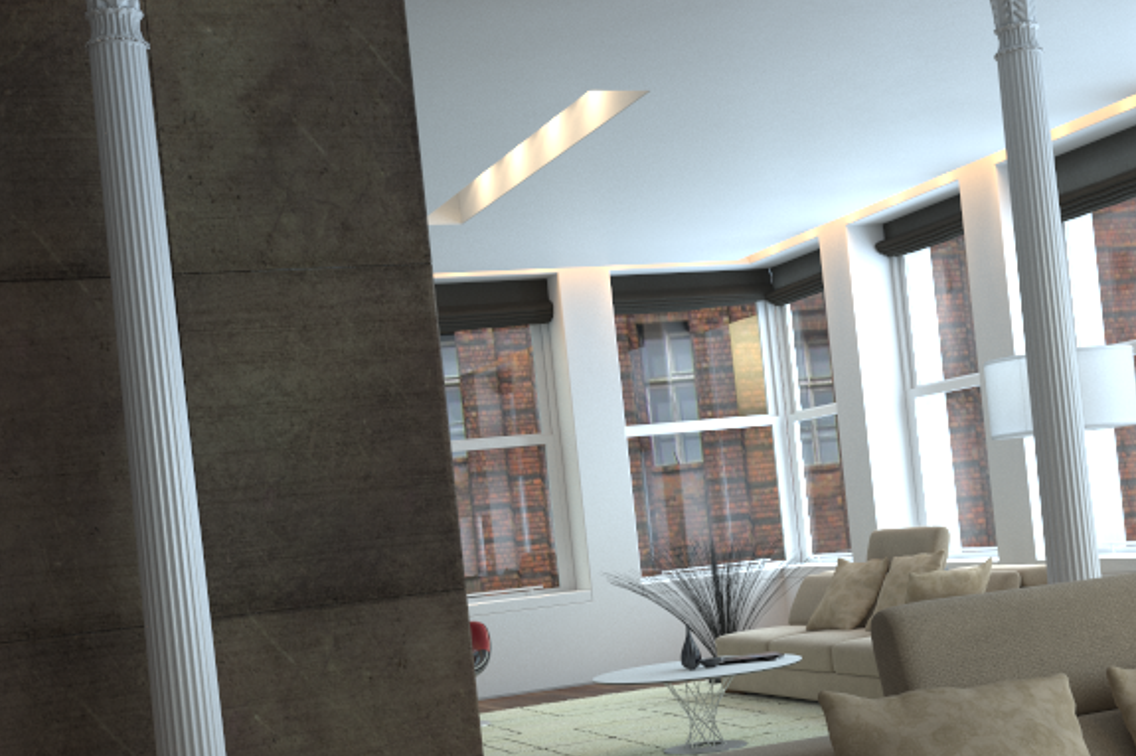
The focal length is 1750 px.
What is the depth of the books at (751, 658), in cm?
862.3
